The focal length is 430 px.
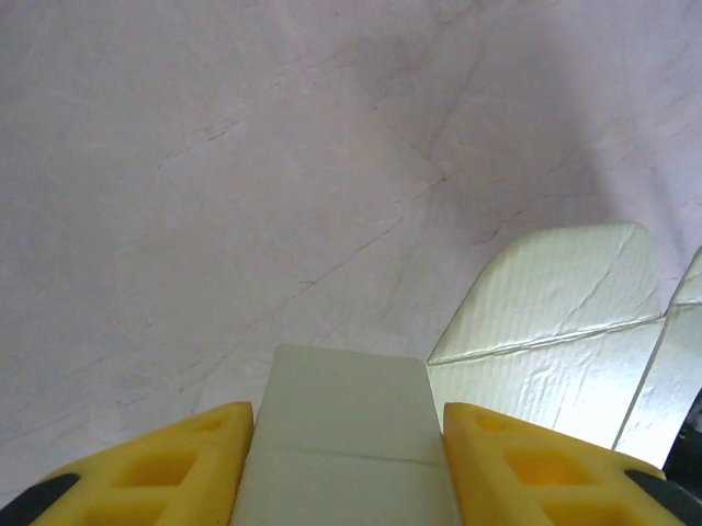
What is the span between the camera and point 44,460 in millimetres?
166

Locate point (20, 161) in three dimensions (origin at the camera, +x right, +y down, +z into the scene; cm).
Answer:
(-11.3, -3.6, 14.9)

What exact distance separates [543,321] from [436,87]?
0.15 meters

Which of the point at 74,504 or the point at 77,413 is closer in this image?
the point at 74,504

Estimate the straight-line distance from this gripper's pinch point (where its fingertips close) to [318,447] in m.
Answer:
0.009

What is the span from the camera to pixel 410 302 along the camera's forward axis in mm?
243

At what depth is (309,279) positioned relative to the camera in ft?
0.69

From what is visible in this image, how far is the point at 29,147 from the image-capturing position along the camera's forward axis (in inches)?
5.89

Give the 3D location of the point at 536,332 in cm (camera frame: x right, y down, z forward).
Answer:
(5.9, 2.1, 13.2)

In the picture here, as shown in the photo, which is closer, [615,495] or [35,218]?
[615,495]

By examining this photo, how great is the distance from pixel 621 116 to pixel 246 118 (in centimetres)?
28.3

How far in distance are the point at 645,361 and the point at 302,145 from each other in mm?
167

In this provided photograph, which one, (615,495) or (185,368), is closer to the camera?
(615,495)

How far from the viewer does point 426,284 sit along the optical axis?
0.25 metres

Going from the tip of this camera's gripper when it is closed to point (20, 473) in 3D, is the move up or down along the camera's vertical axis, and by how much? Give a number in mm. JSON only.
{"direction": "down", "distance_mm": 45}

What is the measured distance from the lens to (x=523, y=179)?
274mm

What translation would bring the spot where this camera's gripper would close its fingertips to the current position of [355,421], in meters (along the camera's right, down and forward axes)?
(0.002, -0.001, 0.001)

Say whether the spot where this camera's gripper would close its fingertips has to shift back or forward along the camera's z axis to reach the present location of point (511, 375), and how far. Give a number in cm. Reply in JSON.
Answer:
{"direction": "forward", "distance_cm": 4.3}

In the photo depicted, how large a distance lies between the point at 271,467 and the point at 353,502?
0.02 m

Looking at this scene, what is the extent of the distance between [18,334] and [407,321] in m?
0.18

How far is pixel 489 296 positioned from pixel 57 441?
0.17 metres

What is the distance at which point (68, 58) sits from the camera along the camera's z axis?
0.15 metres

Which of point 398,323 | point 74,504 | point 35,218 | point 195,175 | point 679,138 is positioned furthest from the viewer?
point 679,138

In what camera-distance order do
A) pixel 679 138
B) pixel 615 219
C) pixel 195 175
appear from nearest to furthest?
pixel 195 175 < pixel 615 219 < pixel 679 138

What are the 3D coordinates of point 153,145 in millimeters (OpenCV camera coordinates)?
(-75, -47, 169)

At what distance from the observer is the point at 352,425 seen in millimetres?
93

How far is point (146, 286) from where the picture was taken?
0.17 metres
